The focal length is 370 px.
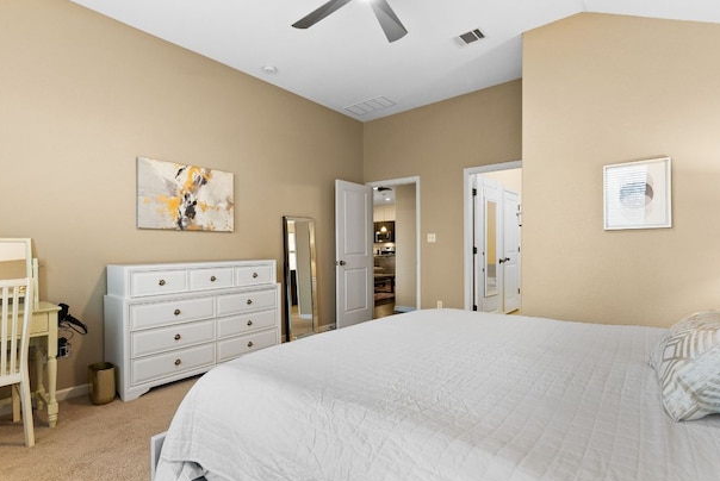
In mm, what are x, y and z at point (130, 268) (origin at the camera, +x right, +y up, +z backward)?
(-1699, -208, -2740)

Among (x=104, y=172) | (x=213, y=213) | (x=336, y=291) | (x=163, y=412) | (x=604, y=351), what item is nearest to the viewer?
(x=604, y=351)

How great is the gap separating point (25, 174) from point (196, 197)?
1257 mm

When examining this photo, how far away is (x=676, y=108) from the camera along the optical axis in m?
2.71

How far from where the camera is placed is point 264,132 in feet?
14.0

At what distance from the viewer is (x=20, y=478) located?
5.90 ft

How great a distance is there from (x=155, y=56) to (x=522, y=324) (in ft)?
12.1

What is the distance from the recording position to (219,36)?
3336 millimetres

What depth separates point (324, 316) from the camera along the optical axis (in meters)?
4.95

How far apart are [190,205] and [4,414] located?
2022 millimetres

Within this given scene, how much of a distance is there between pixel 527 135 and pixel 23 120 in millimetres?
3898

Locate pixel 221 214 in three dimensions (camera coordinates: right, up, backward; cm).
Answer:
(-142, 26, -380)

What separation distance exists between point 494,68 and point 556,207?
1754 millimetres

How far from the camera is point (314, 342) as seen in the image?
1601 millimetres

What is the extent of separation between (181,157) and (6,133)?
4.04 ft

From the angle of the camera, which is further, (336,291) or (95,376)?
(336,291)

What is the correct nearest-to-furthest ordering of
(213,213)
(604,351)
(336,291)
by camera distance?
(604,351) < (213,213) < (336,291)

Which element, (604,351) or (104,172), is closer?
(604,351)

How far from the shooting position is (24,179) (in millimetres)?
2622

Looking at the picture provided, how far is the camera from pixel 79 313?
288cm

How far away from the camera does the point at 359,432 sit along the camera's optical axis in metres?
0.93

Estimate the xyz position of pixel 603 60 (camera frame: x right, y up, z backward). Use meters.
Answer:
(1.89, 1.40, -2.96)

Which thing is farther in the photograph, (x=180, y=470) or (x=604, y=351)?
(x=604, y=351)
